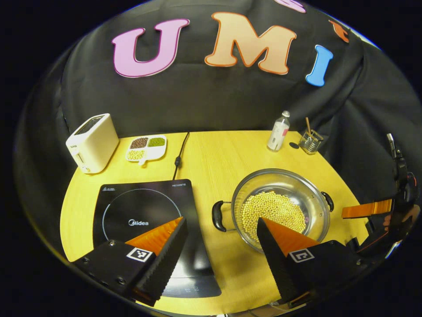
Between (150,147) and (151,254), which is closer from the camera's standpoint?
(151,254)

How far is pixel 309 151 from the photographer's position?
0.539 metres

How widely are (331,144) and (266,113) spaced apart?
1.784ft

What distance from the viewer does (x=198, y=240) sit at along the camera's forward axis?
0.744 feet

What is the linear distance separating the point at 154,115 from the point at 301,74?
25.98 inches

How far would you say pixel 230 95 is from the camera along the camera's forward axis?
496mm

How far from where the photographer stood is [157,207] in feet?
0.896

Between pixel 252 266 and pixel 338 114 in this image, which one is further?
pixel 338 114

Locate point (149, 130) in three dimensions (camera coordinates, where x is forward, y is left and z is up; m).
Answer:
(0.558, 0.267, 0.139)

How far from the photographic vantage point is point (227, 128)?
0.621m

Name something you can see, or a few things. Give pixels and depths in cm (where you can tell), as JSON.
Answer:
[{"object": "yellow table", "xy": [214, 158], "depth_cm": 48.5}, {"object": "white toaster", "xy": [92, 141]}, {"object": "clear bottle", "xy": [278, 131]}, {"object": "steel pot", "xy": [280, 207], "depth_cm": 32.1}, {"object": "black induction cooktop", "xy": [144, 216], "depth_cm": 25.2}, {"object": "glass holder", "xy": [309, 140]}]

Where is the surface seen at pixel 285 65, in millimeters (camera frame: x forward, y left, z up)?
(381, -281, 422)

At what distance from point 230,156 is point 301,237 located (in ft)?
1.382

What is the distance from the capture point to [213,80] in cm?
44.3

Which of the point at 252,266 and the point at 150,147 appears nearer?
the point at 252,266

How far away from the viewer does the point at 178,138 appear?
0.571 m

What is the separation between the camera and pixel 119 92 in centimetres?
40.5

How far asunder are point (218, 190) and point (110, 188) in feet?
0.984
